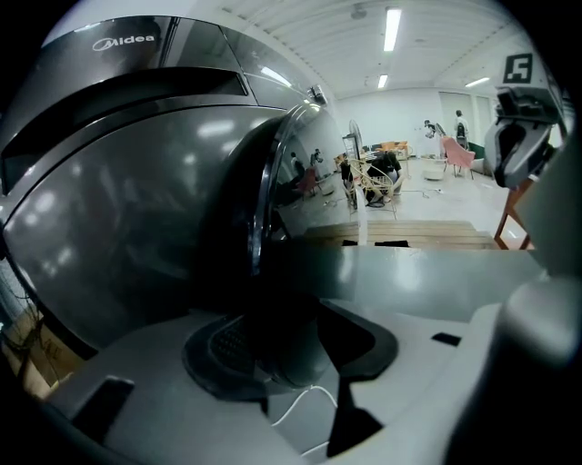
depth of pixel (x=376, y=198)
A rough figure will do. about 1.9 m
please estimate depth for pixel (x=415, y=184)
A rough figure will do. about 2.0 m
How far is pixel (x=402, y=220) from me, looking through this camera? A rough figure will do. about 1.3 m
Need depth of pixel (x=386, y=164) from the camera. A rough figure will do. about 1.5 m
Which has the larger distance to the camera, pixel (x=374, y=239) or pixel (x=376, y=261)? pixel (x=374, y=239)
